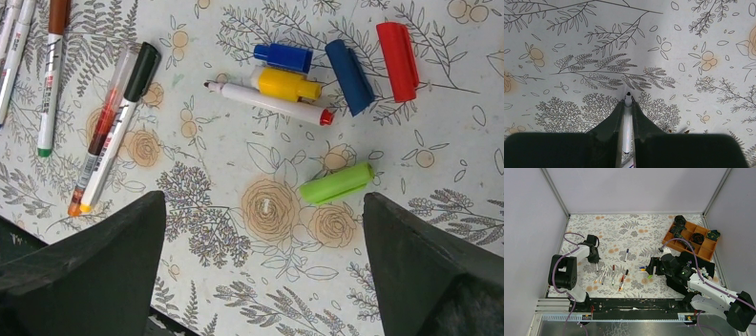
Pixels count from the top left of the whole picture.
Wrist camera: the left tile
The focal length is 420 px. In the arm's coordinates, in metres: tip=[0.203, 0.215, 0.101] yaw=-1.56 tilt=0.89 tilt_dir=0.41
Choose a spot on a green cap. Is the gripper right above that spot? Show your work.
Green cap: pixel (336, 183)
Where the gripper would land: (337, 170)
Gap right in the picture ≈ -0.001 m
Gap up in the picture ≈ -0.008 m
Picture right, in the arm's axes = (cos(yaw), sin(yaw)) = (cos(-1.56), sin(-1.56)) = (0.011, -1.000)
Picture up, in the arm's axes = (-sin(yaw), cos(yaw)) = (1.000, 0.011)
Move = gap right · picture right + gap up · picture up = -0.001 · (0.011, -1.000) + (-0.008) · (1.000, 0.011) = (-0.008, 0.001) m
Goal = tip + move = (0.203, 0.215) + (-0.008, 0.001) = (0.195, 0.216) m
Distance to move = √((-0.008)² + 0.001²) = 0.008 m
Lined up (within 0.02 m)? 0.008 < 0.02, so yes
